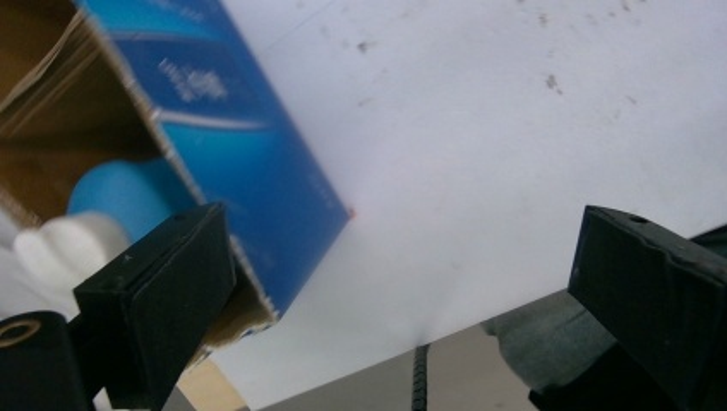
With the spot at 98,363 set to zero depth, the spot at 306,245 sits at 0.17 m.
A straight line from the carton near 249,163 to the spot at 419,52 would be 0.16 m long.
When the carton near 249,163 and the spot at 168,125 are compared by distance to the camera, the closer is the spot at 168,125.
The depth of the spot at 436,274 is 0.33 m.
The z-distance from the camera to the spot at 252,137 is 0.23 m.
